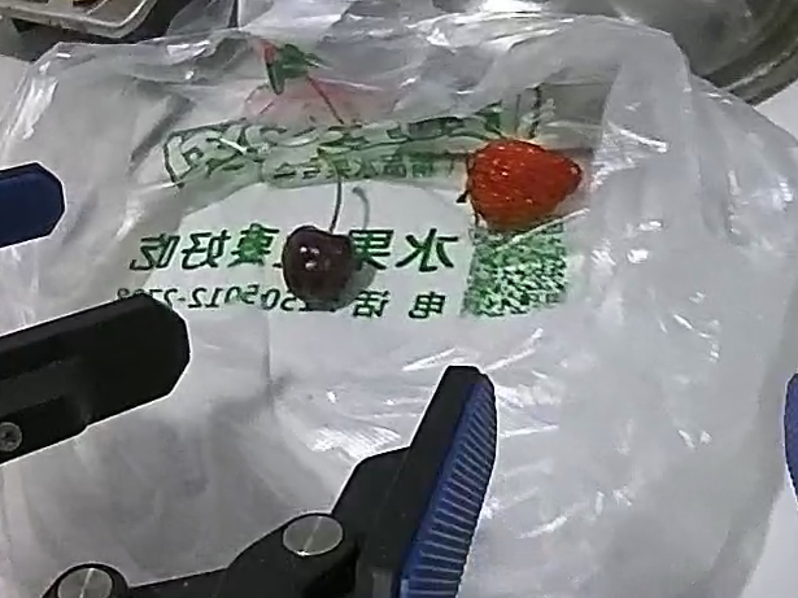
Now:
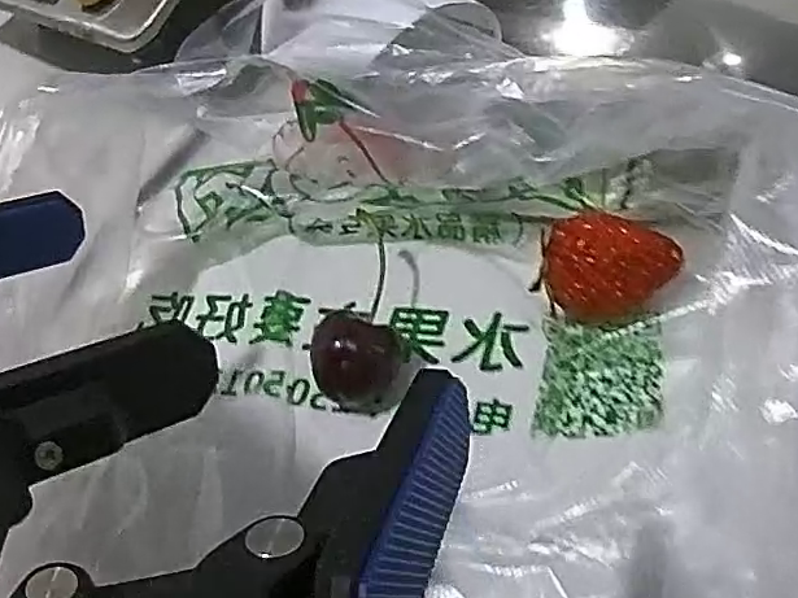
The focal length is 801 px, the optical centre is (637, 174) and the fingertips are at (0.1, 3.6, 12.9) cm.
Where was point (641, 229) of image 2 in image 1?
[547, 152]
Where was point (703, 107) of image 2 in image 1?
[591, 39]
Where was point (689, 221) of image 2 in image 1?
[585, 143]
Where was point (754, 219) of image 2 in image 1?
[626, 122]
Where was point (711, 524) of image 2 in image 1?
[608, 372]
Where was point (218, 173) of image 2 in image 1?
[200, 131]
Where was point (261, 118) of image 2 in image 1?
[235, 86]
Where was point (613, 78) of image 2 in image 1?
[519, 24]
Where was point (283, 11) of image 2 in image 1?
out of view
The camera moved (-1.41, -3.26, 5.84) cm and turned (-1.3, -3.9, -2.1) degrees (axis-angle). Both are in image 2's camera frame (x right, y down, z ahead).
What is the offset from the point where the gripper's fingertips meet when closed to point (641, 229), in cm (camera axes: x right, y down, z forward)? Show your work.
Match in image 1: (547, 152)
Lens distortion: small
Corrected for the turn = (547, 152) rotated by (1.3, 3.9, 2.1) degrees = (603, 132)
Disparity in y = 132 - 229 = -97 px
Pixels from centre = 132 - 174 = -42 px
Depth = (focal length · move down - pixels from centre · move ahead) / disparity = (801 · (-3.26) - (-42) · 5.84) / (-97) = (-2611.26 - (-245.28)) / (-97) = -2365.98 / (-97) = 24.4 cm
Right of the camera = (x - centre x) · depth / focal length = (641 - 637) · 24.4 / 801 = 0.1 cm
Down from the camera = (y - centre y) · depth / focal length = (229 - 174) · 24.4 / 801 = 1.7 cm
Offset = (right, down, depth) - fingertips = (0.1, 1.7, 24.4) - (0.1, 3.6, 12.9) = (0.0, -1.9, 11.5) cm
Is that point where the fingertips would close? no
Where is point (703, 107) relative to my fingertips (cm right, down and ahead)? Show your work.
Match in image 1: (591, 39)
Lens distortion: small
Corrected for the turn = (591, 39) rotated by (1.3, 3.9, 2.1) degrees = (651, 20)
Disparity in y = 20 - 107 = -87 px
Pixels from centre = 20 - 174 = -154 px
Depth = (focal length · move down - pixels from centre · move ahead) / disparity = (801 · (-3.26) - (-154) · 5.84) / (-87) = (-2611.26 - (-899.36)) / (-87) = -1711.9 / (-87) = 19.7 cm
Right of the camera = (x - centre x) · depth / focal length = (703 - 637) · 19.7 / 801 = 1.6 cm
Down from the camera = (y - centre y) · depth / focal length = (107 - 174) · 19.7 / 801 = -1.6 cm
Offset = (right, down, depth) - fingertips = (1.6, -1.6, 19.7) - (0.1, 3.6, 12.9) = (1.5, -5.2, 6.8) cm
Is that point where the fingertips would close? no
